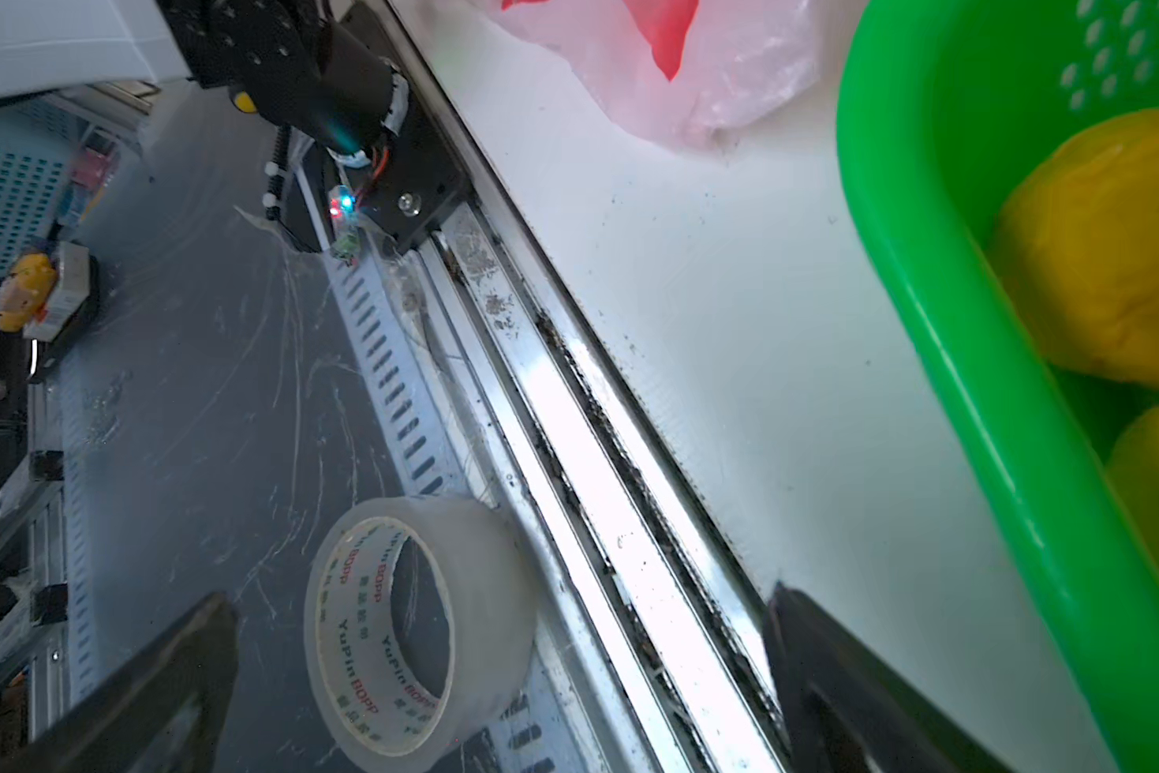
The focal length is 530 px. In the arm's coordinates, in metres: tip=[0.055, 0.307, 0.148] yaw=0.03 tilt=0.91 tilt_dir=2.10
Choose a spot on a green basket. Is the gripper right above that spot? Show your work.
Green basket: pixel (1056, 12)
Spot straight below the gripper: (687, 552)
Offset right in the picture ~ 0.120 m
Offset up in the picture ~ 0.128 m
Picture right, in the arm's axes = (cos(yaw), sin(yaw)) = (cos(0.03), sin(0.03)) = (1.000, 0.030)
Picture up, in the arm's axes = (-sin(yaw), cos(yaw)) = (-0.030, 1.000)
Move = offset right * picture right + offset up * picture up = 0.120 * (1.000, 0.030) + 0.128 * (-0.030, 1.000) = (0.116, 0.132) m
Target = tip + move = (0.055, 0.307) + (0.116, 0.132) = (0.171, 0.439) m
Distance to move = sqrt(0.116**2 + 0.132**2) = 0.176 m
Lined up (within 0.02 m)? 0.176 >= 0.02, so no
